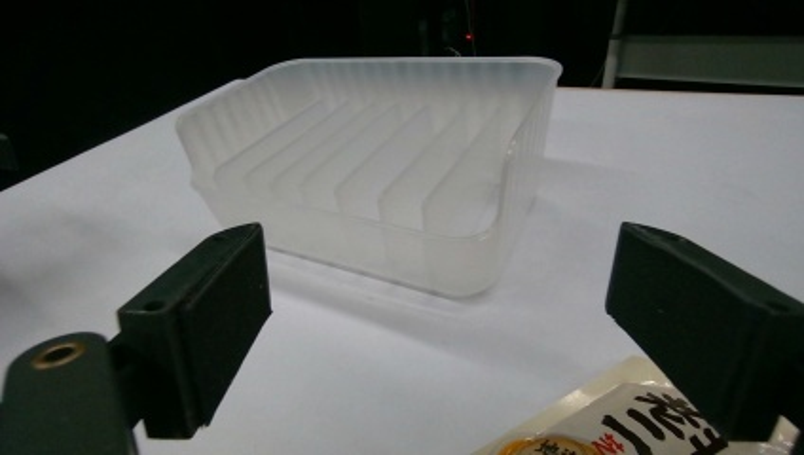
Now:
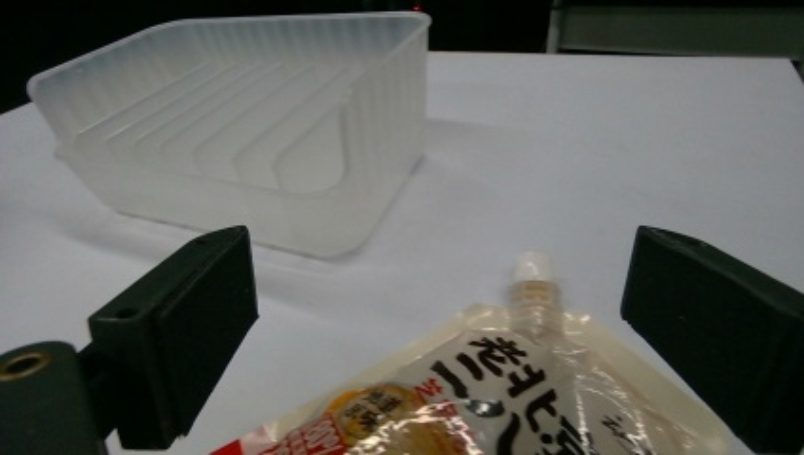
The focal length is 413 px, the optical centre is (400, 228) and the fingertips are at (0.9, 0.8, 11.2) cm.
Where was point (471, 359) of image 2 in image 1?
[644, 416]
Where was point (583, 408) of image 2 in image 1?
out of view
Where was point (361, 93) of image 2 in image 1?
[517, 144]
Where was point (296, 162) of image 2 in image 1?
[440, 204]
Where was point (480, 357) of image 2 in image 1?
[654, 414]
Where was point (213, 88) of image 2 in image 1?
[329, 124]
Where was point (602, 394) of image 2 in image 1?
out of view
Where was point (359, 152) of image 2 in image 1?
[508, 198]
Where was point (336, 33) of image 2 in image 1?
[455, 75]
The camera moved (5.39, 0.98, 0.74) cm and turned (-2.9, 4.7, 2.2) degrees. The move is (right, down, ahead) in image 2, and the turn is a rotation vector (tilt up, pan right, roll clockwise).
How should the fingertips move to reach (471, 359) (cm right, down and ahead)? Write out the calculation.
Same point in image 1: (644, 416)
Lens distortion: small
Without the rotation = (644, 416) rotated by (2.9, -4.7, -2.2) degrees = (602, 376)
Shift in x = 602 - 471 = 131 px
Pixels from centre = 602 - 400 = 202 px
Depth = (focal length * move right - pixels from centre * move ahead) / shift = (413 * 5.39 - 202 * 0.74) / 131 = (2226.07 - 149.48) / 131 = 2076.59 / 131 = 15.9 cm
Right of the camera = (x - centre x) * depth / focal length = (471 - 400) * 15.9 / 413 = 2.7 cm
Down from the camera = (y - centre y) * depth / focal length = (359 - 228) * 15.9 / 413 = 5.0 cm
From the fingertips = (right, down, depth) - fingertips = (2.7, 5.0, 15.9) - (0.9, 0.8, 11.2) = (1.8, 4.2, 4.7) cm
Would closing now pinch that exact spot? no
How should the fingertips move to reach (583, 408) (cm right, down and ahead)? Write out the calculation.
Same point in image 1: out of view, so can't triangulate
Depth: about 14.2 cm
Right of the camera = (x - centre x) * depth / focal length = (583 - 400) * 14.2 / 413 = 6.3 cm
Down from the camera = (y - centre y) * depth / focal length = (408 - 228) * 14.2 / 413 = 6.2 cm
From the fingertips = (right, down, depth) - fingertips = (6.3, 6.2, 14.2) - (0.9, 0.8, 11.2) = (5.4, 5.4, 3.0) cm
Would closing now pinch that exact spot? no
